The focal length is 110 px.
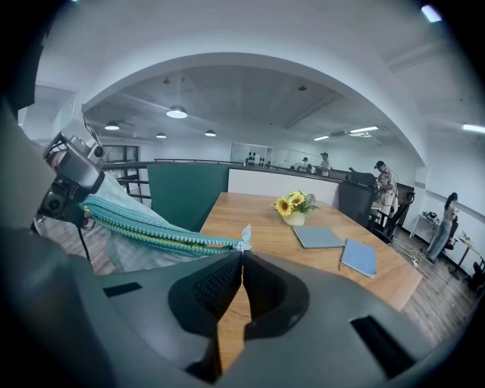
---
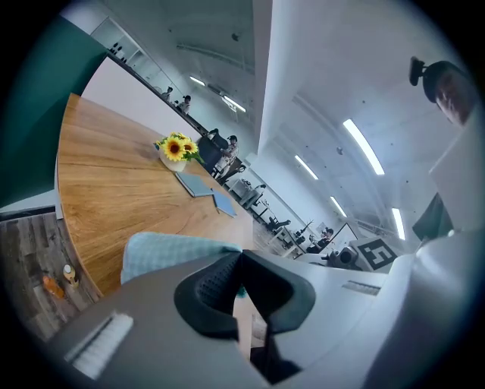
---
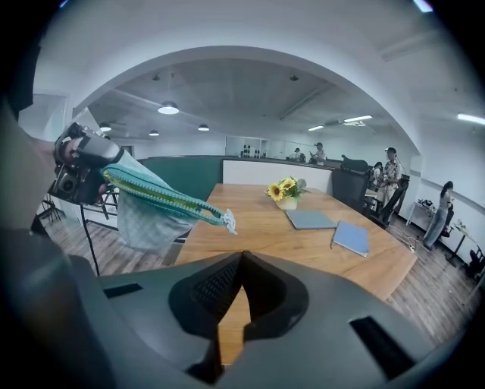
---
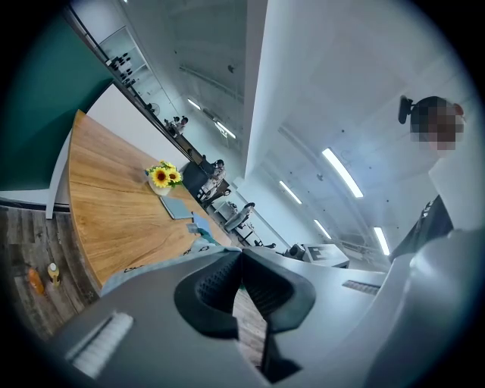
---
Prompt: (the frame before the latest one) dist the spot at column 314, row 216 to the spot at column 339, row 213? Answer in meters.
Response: approx. 0.24 meters

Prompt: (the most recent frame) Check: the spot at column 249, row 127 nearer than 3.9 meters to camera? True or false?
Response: true

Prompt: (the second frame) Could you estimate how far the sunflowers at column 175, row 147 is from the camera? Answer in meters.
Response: approx. 0.41 meters

